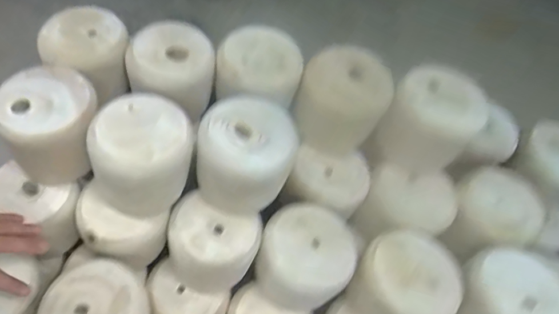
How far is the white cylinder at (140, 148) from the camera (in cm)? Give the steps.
Endpoints: (141, 93), (142, 217)
Actual size ≈ 17.7 cm
Size in pixels = √((142 - 141)² + (217 - 93)²) = 124 px
Focal length ≈ 410 px
Distance from the camera = focal length · actual size / size in pixels = 410 · 17.7 / 124 = 58.5 cm
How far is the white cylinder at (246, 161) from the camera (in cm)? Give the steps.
Endpoints: (246, 95), (247, 214)
Actual size ≈ 17.2 cm
Size in pixels = √((247 - 246)² + (214 - 95)²) = 119 px
Distance from the camera = focal length · actual size / size in pixels = 410 · 17.2 / 119 = 59.3 cm
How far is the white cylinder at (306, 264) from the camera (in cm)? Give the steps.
Endpoints: (306, 203), (306, 312)
Actual size ≈ 17.2 cm
Size in pixels = 312 - 203 = 109 px
Distance from the camera = focal length · actual size / size in pixels = 410 · 17.2 / 109 = 64.7 cm
